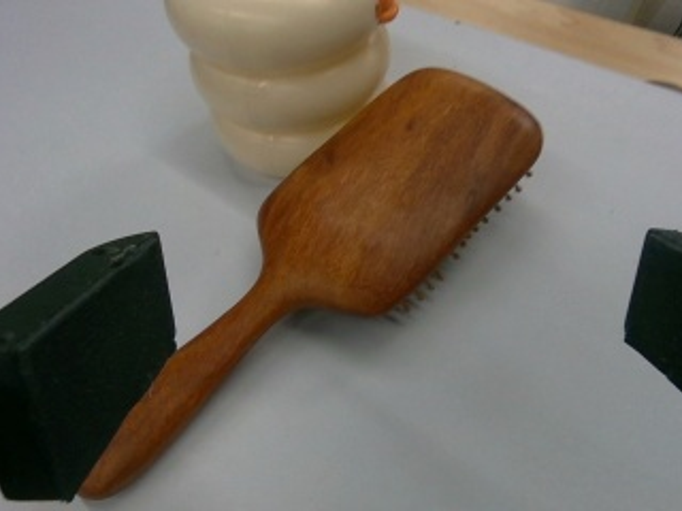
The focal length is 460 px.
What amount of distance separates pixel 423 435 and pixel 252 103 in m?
0.17

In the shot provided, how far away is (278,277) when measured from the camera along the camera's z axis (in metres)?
0.19

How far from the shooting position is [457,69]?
0.31 m

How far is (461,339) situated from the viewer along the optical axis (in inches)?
7.93

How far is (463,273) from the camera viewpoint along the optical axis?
220 millimetres

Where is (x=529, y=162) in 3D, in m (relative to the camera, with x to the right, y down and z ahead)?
(0.082, -0.040, 0.198)

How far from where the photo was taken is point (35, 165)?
286 millimetres

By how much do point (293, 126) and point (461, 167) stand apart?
9.0 cm

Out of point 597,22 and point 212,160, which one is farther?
point 597,22

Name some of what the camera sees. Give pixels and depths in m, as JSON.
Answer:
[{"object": "brush", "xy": [384, 213], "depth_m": 0.188}, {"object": "holder", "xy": [282, 73], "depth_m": 0.211}]

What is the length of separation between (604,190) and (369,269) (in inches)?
5.90

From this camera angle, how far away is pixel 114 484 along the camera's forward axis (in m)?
0.17

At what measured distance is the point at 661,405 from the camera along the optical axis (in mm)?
178

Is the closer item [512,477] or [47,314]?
[47,314]

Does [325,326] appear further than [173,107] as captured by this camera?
No

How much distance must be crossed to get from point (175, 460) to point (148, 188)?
0.499ft

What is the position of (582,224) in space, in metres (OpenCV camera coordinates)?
(0.124, -0.016, 0.230)

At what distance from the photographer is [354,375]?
197 millimetres
